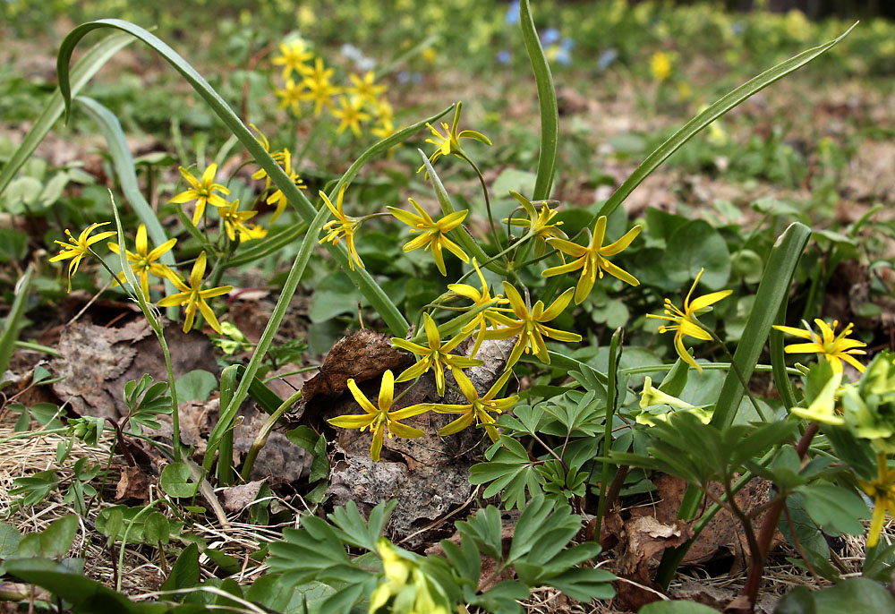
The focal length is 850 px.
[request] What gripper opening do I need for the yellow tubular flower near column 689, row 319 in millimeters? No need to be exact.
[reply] 23 mm
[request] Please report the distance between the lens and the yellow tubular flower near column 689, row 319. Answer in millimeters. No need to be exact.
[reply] 221 mm
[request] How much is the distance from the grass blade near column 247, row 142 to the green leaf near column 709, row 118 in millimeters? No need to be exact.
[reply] 140 mm
